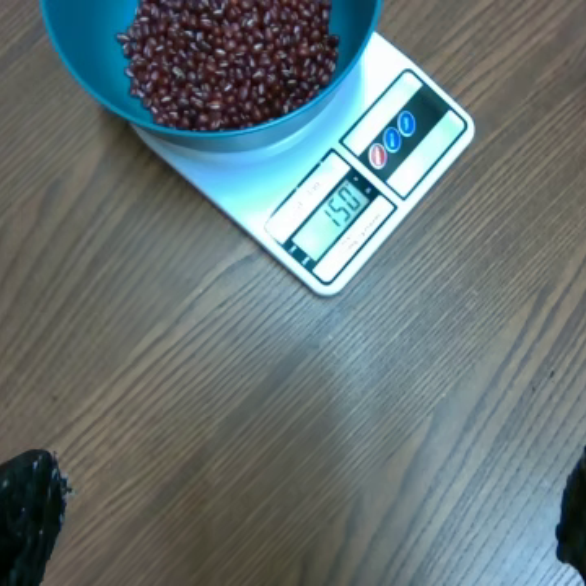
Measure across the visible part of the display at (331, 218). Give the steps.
True size ≈ 5.2 cm
Endpoints: (303, 251), (357, 189)
Size in pixels = √((357 − 303)² + (251 − 189)²) = 82 px
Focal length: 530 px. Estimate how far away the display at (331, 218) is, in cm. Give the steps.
Distance = focal length × true size ÷ size in pixels = 530 × 5.2 ÷ 82 = 33.6 cm
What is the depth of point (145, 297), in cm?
33.8
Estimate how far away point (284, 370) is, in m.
0.334
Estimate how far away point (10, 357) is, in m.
0.331
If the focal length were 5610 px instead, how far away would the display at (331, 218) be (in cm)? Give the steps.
Distance = focal length × true size ÷ size in pixels = 5610 × 5.2 ÷ 82 = 355.8 cm
